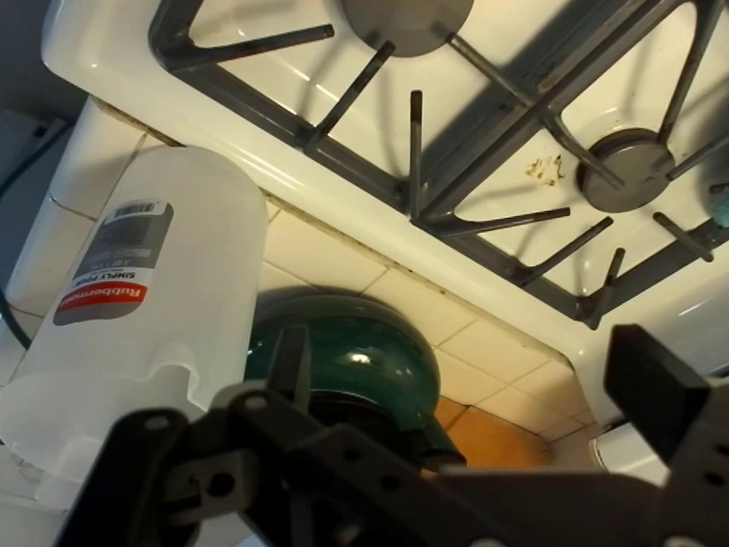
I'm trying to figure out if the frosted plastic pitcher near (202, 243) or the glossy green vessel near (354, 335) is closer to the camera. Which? the frosted plastic pitcher
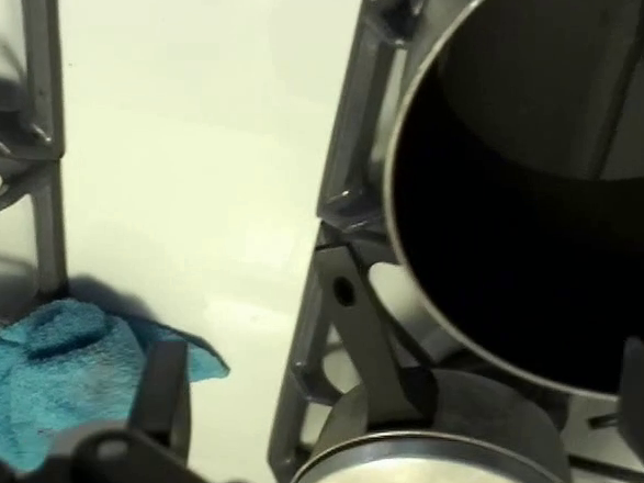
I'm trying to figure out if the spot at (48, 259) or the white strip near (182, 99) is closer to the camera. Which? the white strip near (182, 99)
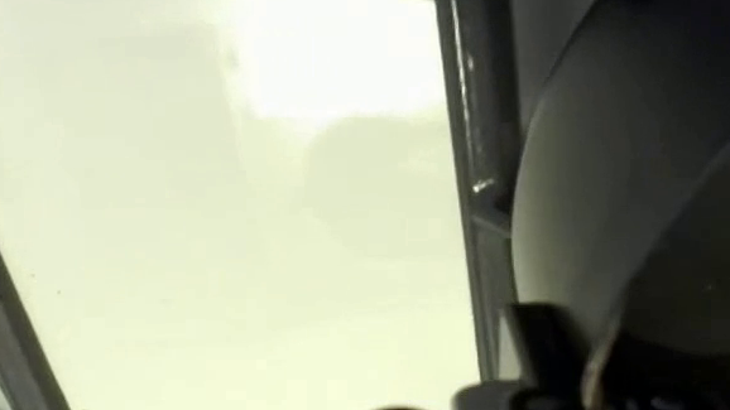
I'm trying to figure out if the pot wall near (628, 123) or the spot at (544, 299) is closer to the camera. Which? the pot wall near (628, 123)
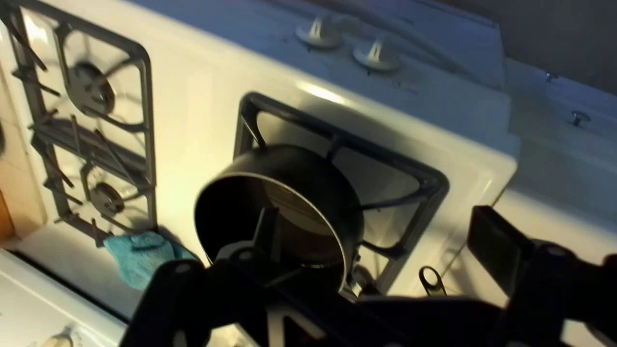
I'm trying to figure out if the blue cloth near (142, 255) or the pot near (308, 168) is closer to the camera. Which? the pot
